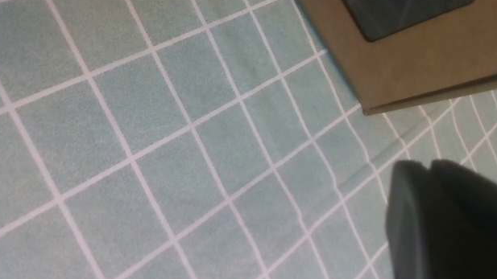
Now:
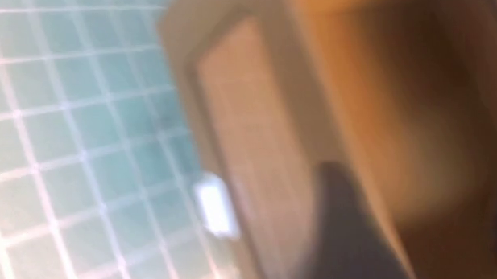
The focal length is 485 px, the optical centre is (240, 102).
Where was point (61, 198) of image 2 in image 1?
out of view
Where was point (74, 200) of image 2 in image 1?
out of view
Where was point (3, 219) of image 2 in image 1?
out of view
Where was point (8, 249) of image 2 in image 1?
out of view
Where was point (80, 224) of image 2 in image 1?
out of view
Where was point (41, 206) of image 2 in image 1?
out of view
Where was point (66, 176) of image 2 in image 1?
out of view
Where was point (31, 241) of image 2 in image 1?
out of view
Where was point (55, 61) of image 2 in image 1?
out of view
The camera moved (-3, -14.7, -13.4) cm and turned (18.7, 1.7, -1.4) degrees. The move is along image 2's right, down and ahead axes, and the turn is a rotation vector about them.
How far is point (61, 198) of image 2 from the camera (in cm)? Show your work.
Same point in image 1: out of view, so can't triangulate
Depth ≈ 37.9 cm
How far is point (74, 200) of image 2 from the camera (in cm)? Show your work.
Same point in image 1: out of view, so can't triangulate
Depth ≈ 38.3 cm
